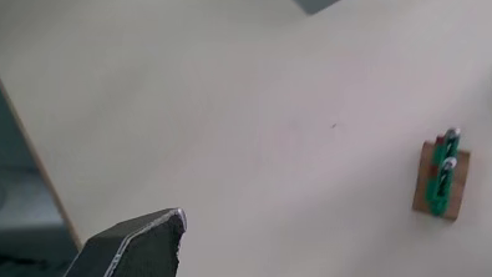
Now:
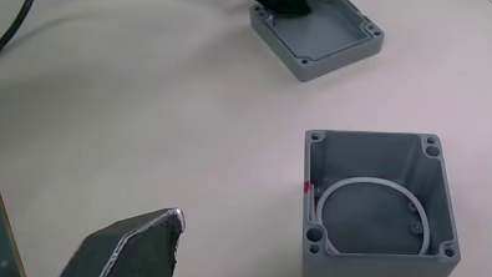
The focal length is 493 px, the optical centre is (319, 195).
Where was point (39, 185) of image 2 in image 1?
[19, 45]
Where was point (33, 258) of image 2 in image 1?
[19, 102]
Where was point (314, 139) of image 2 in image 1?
moved
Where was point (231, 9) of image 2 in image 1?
out of view
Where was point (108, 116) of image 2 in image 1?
out of view
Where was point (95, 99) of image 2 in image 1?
out of view
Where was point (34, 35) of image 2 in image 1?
out of view
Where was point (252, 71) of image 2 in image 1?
out of view
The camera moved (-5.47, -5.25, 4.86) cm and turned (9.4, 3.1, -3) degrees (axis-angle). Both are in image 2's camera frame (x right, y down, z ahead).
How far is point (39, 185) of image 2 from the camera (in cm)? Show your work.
In image 1: (19, 45)
Lens distortion: small
Corrected for the turn = (19, 45) rotated by (-9.4, -3.1, 3) degrees = (0, 110)
Disparity in y = 110 - 185 = -75 px
Pixels from centre = 110 - 195 = -85 px
Depth = (focal length × move down - pixels from centre × move ahead) / disparity = (493 × (-5.25) - (-85) × 4.86) / (-75) = (-2588.25 - (-413.1)) / (-75) = -2175.15 / (-75) = 29.0 cm
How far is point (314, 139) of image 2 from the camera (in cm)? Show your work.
In image 1: it moved, so can't triangulate
Estimated depth ≈ 24.4 cm
